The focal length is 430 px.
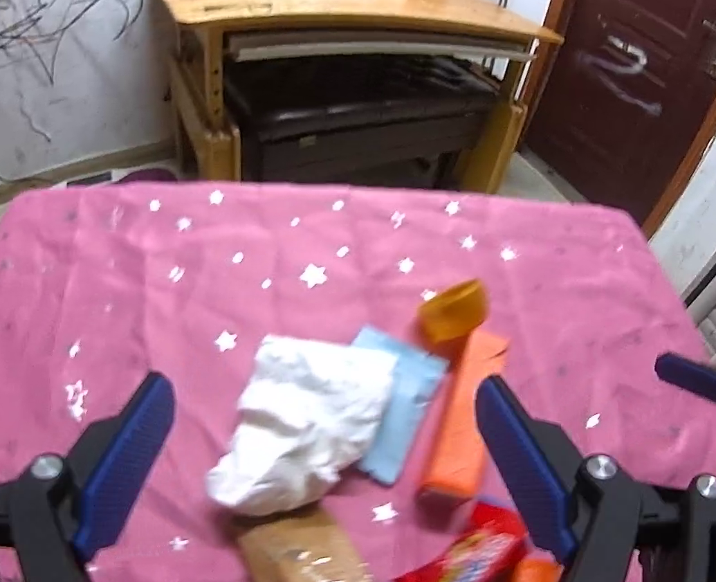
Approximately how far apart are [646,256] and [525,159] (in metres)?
1.834

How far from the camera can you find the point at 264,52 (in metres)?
0.757

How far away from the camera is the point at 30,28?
834 mm

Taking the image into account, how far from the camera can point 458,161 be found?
5.071ft

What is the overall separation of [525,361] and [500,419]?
16.5 centimetres

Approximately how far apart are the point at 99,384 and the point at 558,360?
272 millimetres

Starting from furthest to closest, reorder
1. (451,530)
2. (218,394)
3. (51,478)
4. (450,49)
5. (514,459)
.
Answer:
(450,49), (218,394), (451,530), (514,459), (51,478)

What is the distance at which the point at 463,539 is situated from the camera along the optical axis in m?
0.157

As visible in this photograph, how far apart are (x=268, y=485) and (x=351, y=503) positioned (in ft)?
0.160

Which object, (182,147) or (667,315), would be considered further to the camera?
(182,147)

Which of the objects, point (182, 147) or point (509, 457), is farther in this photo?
point (182, 147)

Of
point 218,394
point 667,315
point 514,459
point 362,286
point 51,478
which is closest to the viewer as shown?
point 51,478

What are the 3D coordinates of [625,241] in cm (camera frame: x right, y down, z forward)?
(26.2, -4.4, 35.6)

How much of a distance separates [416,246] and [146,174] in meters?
1.316

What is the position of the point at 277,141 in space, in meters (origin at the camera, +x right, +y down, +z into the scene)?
(-0.188, -0.353, 0.953)

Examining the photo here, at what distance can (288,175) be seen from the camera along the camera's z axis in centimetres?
104.2

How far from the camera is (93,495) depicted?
0.061 meters

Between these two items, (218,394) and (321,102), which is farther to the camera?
(321,102)

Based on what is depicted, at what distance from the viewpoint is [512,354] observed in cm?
25.2

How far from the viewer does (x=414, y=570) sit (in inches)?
5.92

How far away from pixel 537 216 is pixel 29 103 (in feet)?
5.024

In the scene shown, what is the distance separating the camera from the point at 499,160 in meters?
1.404

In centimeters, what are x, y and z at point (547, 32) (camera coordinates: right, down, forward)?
(63.5, -82.3, 109.9)
